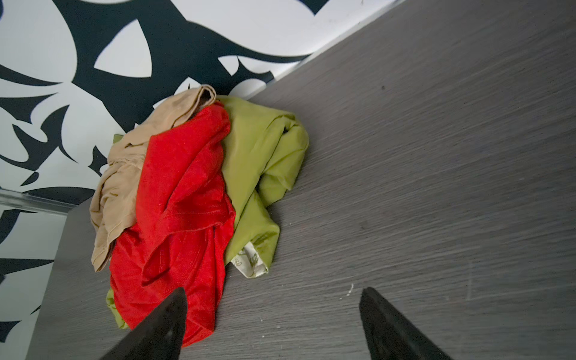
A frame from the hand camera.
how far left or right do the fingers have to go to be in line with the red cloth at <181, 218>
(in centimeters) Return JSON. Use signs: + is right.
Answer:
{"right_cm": -10.5}
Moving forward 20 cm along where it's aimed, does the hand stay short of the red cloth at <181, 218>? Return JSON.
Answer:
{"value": false}
